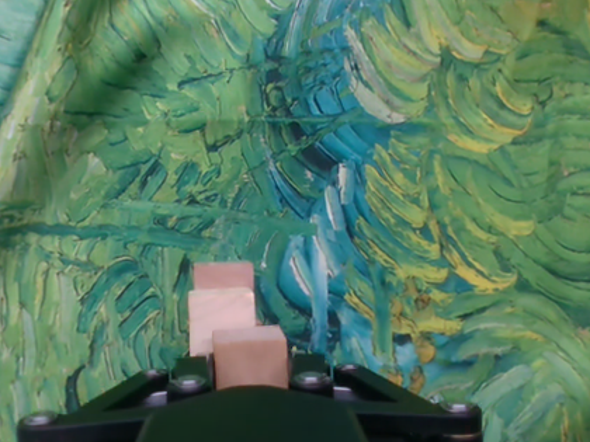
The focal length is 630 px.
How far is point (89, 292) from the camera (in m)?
0.335
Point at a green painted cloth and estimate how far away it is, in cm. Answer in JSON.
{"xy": [339, 112], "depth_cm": 35.7}
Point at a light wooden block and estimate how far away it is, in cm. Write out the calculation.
Location: (224, 274)
Opposite edges: (194, 276), (253, 276)
Span in the image = 253 − 194 = 59 px
True span ≈ 2.9 cm
Distance = focal length × true span / span in the image = 630 × 2.9 / 59 = 31.0 cm
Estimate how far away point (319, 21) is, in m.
0.359
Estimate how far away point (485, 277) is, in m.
0.358
